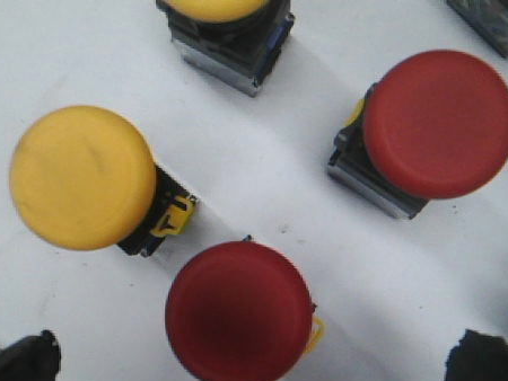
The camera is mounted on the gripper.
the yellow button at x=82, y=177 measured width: 37 millimeters
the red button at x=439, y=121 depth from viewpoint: 140 millimeters
